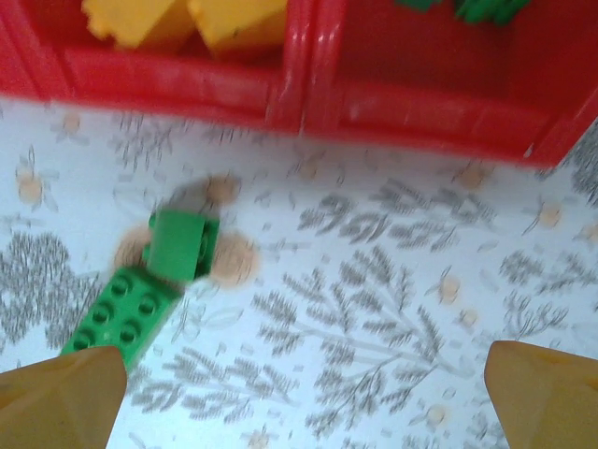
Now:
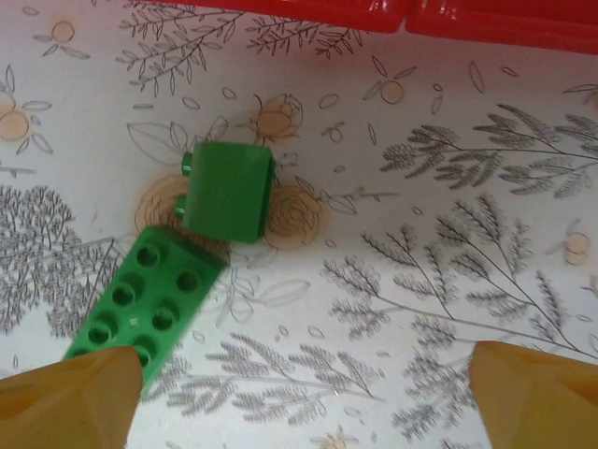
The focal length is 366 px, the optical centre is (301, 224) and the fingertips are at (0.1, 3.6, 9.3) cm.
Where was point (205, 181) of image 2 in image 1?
[162, 235]
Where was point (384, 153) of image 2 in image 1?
[300, 215]
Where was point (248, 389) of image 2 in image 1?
[193, 393]
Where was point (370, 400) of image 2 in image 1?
[288, 405]
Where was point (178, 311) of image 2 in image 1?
[139, 329]
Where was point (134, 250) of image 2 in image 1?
[110, 283]
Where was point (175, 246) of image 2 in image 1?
[139, 281]
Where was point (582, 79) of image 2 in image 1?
[449, 163]
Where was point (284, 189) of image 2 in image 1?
[225, 240]
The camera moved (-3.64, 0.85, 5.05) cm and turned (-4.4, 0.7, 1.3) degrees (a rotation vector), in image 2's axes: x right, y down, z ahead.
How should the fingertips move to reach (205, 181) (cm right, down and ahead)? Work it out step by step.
Match in image 1: (162, 235)
Lens distortion: small
Without the rotation = (162, 235) rotated by (4.4, -0.7, -1.3) degrees = (157, 210)
Shift in x = 157 − 205 = -48 px
Pixels from centre = 157 − 301 = -144 px
Depth = (focal length × move right − pixels from centre × move ahead) ÷ shift = (366 × (-3.64) − (-144) × 5.05) ÷ (-48) = (-1332.24 − (-727.2)) ÷ (-48) = -605.04 ÷ (-48) = 12.6 cm
Right of the camera = (x − centre x) × depth ÷ focal length = (205 − 301) × 12.6 ÷ 366 = -3.3 cm
Down from the camera = (y − centre y) × depth ÷ focal length = (181 − 224) × 12.6 ÷ 366 = -1.5 cm
Offset = (right, down, depth) − fingertips = (-3.3, -1.5, 12.6) − (0.1, 3.6, 9.3) = (-3.4, -5.1, 3.3) cm
Between the fingers? no
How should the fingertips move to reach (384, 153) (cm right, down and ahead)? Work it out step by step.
Match in image 1: (300, 215)
Lens distortion: small
Without the rotation = (300, 215) rotated by (4.4, -0.7, -1.3) degrees = (295, 187)
Shift in x = 295 − 384 = -89 px
Pixels from centre = 295 − 301 = -6 px
Depth = (focal length × move right − pixels from centre × move ahead) ÷ shift = (366 × (-3.64) − (-6) × 5.05) ÷ (-89) = (-1332.24 − (-30.3)) ÷ (-89) = -1301.94 ÷ (-89) = 14.6 cm
Right of the camera = (x − centre x) × depth ÷ focal length = (384 − 301) × 14.6 ÷ 366 = 3.3 cm
Down from the camera = (y − centre y) × depth ÷ focal length = (153 − 224) × 14.6 ÷ 366 = -2.8 cm
Offset = (right, down, depth) − fingertips = (3.3, -2.8, 14.6) − (0.1, 3.6, 9.3) = (3.2, -6.4, 5.3) cm
Between the fingers? no
